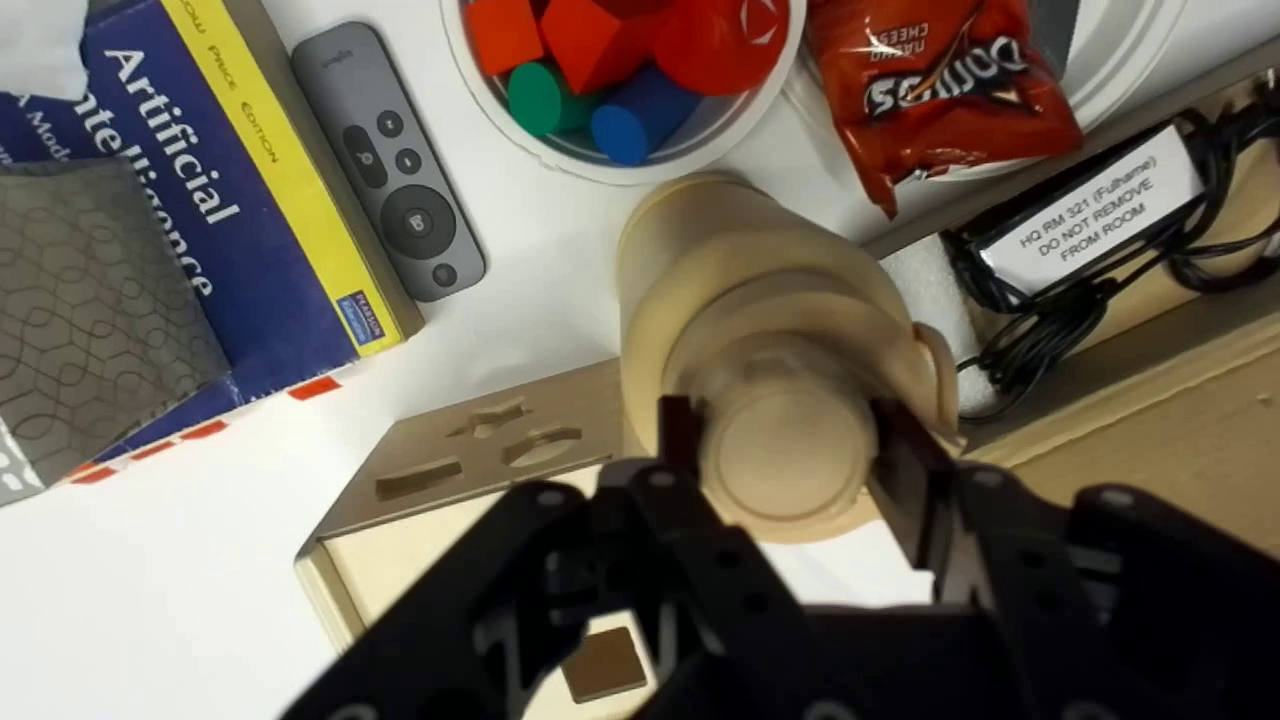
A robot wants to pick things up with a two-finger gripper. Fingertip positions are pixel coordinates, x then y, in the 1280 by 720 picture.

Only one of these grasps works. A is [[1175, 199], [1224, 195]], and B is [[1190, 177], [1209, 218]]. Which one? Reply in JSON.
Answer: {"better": "A", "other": "finger_hits_object"}

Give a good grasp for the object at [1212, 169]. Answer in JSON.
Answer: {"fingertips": [[1172, 175], [1233, 166]]}

